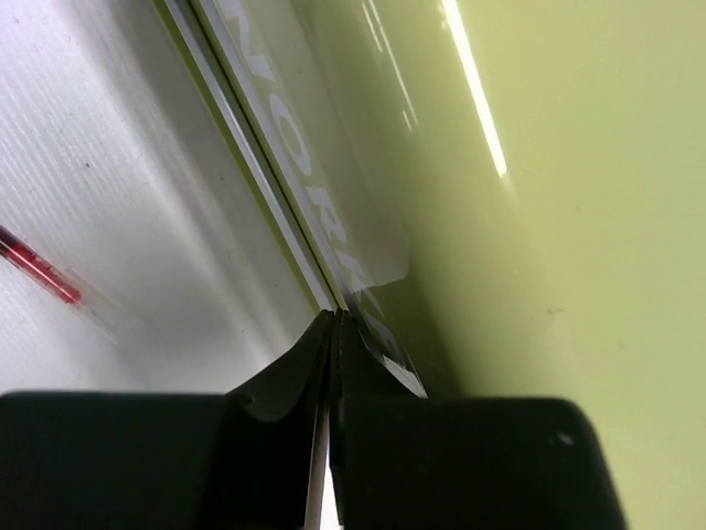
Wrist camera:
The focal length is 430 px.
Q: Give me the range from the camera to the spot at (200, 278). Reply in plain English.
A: The camera is 24.1 cm from the spot at (200, 278).
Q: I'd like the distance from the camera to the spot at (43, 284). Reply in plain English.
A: Its depth is about 21.4 cm.
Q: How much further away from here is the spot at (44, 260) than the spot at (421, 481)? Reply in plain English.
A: Around 18.3 cm deeper.
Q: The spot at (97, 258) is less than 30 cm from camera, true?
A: yes
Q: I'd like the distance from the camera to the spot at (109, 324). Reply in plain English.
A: Its depth is about 23.0 cm.
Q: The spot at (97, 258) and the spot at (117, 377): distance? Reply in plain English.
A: That's roughly 6.6 cm.
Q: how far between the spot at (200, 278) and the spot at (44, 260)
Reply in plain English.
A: Straight line: 7.5 cm.
